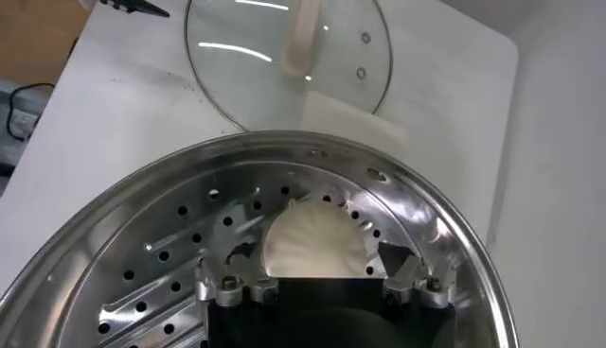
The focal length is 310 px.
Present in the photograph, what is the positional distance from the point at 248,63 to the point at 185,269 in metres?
0.281

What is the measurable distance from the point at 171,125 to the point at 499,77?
0.508m

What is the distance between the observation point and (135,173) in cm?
17.8

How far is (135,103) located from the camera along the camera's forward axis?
369mm

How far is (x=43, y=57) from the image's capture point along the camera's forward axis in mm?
989

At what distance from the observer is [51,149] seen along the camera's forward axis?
34.2cm

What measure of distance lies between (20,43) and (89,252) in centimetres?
121.0

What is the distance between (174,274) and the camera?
8.70 inches

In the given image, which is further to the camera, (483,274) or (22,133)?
(22,133)

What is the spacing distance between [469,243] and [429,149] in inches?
10.18

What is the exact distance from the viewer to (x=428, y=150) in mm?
461

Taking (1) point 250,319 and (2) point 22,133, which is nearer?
(1) point 250,319

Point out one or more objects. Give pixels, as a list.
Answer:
- baozi (317, 241)

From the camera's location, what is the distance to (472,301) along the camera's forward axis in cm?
23.7

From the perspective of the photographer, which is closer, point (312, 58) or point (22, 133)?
point (312, 58)

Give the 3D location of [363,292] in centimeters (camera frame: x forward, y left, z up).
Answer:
(15.6, -2.8, -5.7)

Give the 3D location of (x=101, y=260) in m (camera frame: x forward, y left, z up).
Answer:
(0.191, 0.125, -0.051)

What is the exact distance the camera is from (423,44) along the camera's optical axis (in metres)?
0.484
